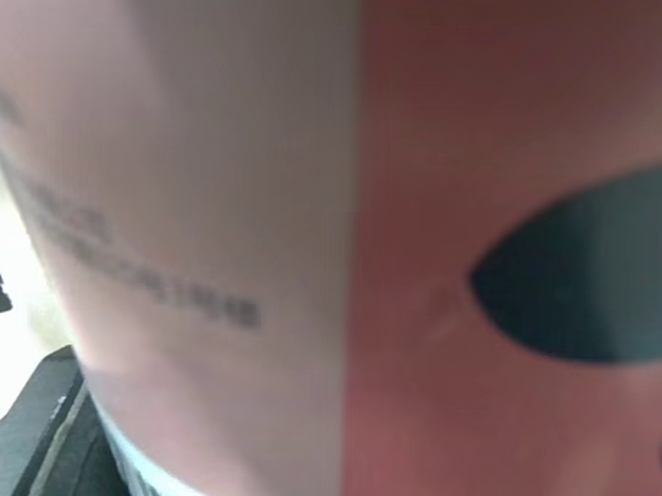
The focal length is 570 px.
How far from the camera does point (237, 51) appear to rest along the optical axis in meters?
0.036

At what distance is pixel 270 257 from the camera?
0.041 m

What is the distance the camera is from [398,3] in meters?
0.034

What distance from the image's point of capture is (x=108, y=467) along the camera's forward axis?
6.0cm

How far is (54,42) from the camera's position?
39mm

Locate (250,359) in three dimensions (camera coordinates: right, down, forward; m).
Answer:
(-0.007, 0.009, 0.045)

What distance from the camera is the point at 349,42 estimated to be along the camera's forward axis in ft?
0.114

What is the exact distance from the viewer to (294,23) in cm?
3.5

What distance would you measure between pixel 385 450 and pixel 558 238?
0.023 metres

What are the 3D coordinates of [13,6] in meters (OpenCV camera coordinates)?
(-0.022, -0.017, 0.039)

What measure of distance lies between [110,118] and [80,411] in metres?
0.037

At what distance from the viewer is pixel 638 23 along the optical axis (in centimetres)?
3.5

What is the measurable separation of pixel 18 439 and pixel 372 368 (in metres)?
0.041

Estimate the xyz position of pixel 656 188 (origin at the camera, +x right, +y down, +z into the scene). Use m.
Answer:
(0.022, -0.004, 0.039)

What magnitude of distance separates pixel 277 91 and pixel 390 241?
0.013m

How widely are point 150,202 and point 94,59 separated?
10mm

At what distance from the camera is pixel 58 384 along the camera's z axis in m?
0.064

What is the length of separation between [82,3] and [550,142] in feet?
0.104
